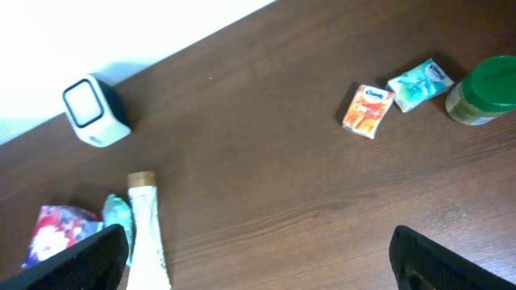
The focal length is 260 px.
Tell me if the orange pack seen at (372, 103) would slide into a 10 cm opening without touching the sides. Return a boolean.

True

